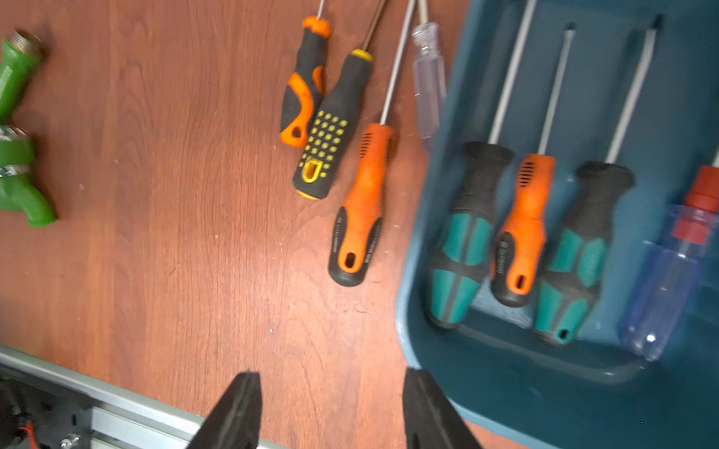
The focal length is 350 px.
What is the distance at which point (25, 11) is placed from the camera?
28.4 cm

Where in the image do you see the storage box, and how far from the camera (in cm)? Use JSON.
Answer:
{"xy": [663, 434], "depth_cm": 18.9}

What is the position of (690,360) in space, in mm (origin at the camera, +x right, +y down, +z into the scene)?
(173, 66, 202)

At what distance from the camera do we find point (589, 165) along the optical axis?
20.2 cm

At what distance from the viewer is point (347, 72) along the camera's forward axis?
0.225m

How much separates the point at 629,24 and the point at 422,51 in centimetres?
11.5

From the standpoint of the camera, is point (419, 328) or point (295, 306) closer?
point (419, 328)

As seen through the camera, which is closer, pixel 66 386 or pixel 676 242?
pixel 676 242

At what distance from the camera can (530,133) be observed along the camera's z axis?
0.219 meters

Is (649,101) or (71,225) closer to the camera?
(649,101)

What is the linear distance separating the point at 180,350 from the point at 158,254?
0.256 feet

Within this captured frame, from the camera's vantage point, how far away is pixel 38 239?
1.032ft

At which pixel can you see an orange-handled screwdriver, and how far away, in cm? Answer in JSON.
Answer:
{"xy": [360, 206], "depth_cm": 22.6}

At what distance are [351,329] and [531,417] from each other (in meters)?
0.121

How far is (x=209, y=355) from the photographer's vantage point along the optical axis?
0.293m

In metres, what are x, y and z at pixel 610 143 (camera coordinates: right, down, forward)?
(0.145, -0.045, 0.210)

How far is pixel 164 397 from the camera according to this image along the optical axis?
0.308 metres

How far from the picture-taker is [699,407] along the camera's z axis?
19.0cm

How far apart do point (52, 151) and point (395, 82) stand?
312 mm
